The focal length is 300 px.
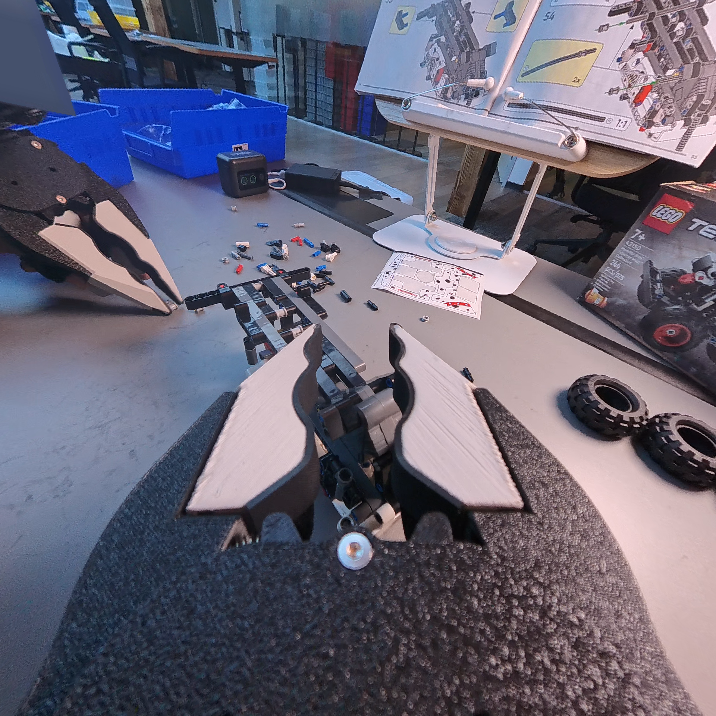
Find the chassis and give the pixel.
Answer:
[271,306]

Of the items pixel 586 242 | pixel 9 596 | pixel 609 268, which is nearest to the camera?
pixel 9 596

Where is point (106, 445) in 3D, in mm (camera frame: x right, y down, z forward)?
(-170, 59, 203)

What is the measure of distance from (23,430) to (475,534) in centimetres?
29.0

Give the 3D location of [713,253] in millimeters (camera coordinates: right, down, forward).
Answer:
(330, -97, 279)

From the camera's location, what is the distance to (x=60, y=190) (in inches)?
9.51

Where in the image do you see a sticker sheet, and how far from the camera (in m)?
(430,285), 0.386 m

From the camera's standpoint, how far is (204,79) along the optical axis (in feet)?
11.948

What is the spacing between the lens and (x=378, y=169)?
3306 millimetres

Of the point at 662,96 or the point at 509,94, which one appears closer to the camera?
the point at 662,96

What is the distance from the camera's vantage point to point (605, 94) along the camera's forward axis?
273 millimetres

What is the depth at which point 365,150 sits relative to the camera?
3.879 meters

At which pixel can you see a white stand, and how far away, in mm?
(484, 123), 317 mm

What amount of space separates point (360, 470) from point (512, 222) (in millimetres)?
3039

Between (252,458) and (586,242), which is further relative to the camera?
(586,242)

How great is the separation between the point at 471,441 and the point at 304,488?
0.043 metres

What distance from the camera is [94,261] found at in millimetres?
253

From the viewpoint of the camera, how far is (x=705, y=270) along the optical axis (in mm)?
285

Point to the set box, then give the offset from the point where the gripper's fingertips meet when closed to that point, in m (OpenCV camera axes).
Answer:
(658, 279), offset (0.317, -0.069, 0.164)

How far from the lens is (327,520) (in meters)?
0.185

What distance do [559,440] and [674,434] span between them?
7.8cm
